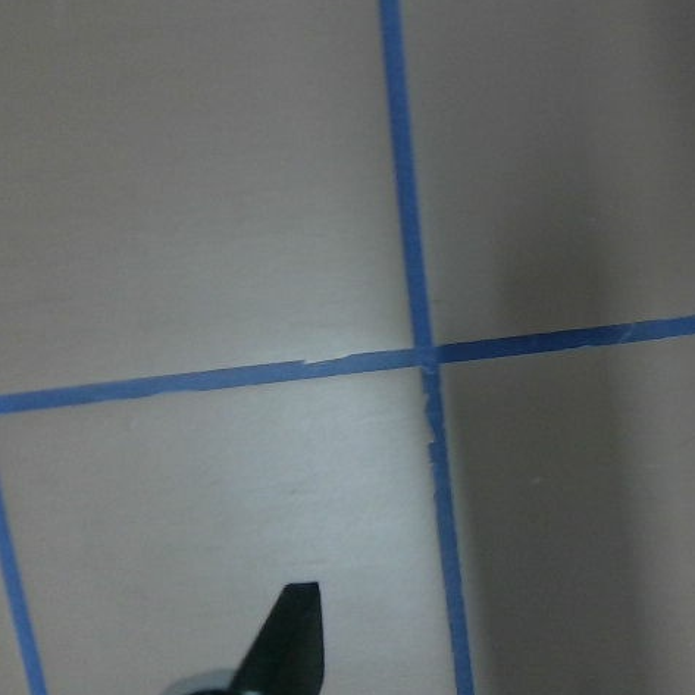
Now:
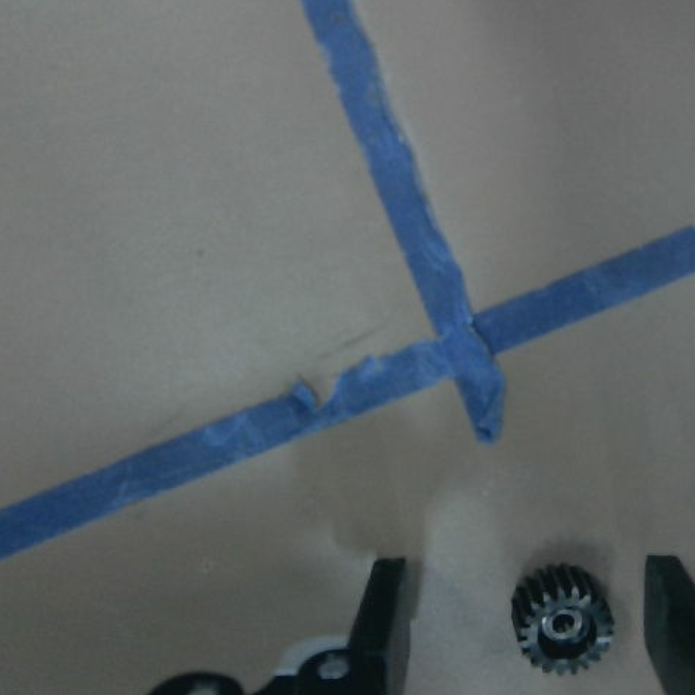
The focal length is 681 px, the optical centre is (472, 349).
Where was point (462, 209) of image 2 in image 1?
out of view
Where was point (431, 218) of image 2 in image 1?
out of view
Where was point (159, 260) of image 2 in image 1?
out of view
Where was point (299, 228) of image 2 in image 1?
out of view
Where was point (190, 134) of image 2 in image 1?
out of view
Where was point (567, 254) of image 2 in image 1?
out of view
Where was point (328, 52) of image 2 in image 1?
out of view
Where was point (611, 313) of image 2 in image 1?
out of view
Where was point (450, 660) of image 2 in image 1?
out of view
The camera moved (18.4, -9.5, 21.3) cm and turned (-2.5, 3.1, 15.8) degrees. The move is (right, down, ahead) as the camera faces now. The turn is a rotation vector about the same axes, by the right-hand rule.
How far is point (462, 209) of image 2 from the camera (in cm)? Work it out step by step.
Same point in image 1: out of view, so can't triangulate
Depth by eye ≈ 14.0 cm
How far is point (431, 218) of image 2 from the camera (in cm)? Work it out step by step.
Same point in image 1: out of view, so can't triangulate
Depth by eye ≈ 13.9 cm
